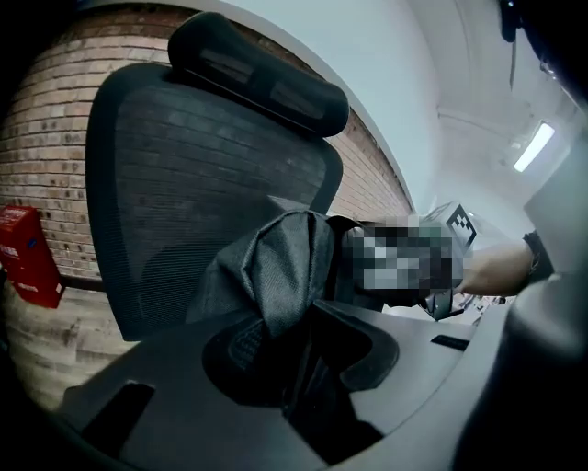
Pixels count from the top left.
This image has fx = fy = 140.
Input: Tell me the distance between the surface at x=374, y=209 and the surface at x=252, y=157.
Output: 65.5in
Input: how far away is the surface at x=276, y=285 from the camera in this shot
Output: 3.4in
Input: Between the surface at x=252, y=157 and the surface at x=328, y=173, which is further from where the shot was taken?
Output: the surface at x=328, y=173
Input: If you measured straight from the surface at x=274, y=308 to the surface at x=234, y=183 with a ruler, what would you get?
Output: 8.3in
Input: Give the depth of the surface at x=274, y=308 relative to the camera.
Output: 3.2in
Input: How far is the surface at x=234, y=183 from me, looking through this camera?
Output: 8.6in
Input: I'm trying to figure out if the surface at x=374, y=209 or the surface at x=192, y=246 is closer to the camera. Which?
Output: the surface at x=192, y=246
